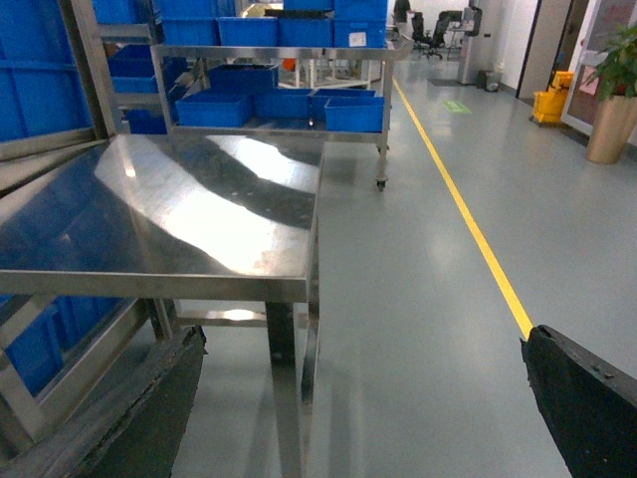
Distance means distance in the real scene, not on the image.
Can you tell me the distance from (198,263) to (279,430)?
1.154ft

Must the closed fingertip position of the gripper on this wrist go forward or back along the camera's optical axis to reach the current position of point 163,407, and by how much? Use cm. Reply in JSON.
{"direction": "back", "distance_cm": 2.2}

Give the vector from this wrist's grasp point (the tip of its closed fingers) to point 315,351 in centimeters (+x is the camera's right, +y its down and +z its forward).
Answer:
(-3.9, 27.8, 107.6)

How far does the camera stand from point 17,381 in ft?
2.205

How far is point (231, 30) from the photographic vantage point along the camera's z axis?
2.367 m

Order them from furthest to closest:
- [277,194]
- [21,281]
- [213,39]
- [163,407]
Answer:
[213,39]
[277,194]
[21,281]
[163,407]

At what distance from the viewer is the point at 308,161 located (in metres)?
0.856

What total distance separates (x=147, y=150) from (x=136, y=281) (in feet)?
1.761

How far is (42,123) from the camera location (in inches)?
35.15

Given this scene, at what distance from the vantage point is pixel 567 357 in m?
0.087

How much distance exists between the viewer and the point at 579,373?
0.082 m

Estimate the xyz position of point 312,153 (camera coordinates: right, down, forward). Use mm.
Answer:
(-30, -214, 899)

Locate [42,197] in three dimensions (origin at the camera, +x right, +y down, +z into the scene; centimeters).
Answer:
(-49.8, -9.1, 70.1)

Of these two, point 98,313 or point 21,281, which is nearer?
point 21,281

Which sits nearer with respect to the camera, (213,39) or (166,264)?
(166,264)

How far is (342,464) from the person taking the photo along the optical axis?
1.080 m

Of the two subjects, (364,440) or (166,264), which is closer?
(166,264)

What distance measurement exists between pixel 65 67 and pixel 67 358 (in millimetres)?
710

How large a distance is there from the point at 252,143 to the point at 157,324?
0.745 m

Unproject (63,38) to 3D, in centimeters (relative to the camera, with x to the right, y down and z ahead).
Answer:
(-61.4, -49.5, 93.5)

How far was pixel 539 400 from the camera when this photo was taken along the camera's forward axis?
9.4 centimetres

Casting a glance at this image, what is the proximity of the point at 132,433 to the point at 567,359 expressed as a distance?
8.7cm

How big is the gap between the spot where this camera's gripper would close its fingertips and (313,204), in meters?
0.569

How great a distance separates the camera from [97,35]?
36.44 inches

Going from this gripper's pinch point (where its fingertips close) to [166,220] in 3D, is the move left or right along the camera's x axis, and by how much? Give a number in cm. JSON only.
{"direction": "left", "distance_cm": 25.5}

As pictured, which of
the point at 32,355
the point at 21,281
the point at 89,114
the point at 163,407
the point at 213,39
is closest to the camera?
the point at 163,407

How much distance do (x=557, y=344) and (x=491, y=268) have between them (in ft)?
6.444
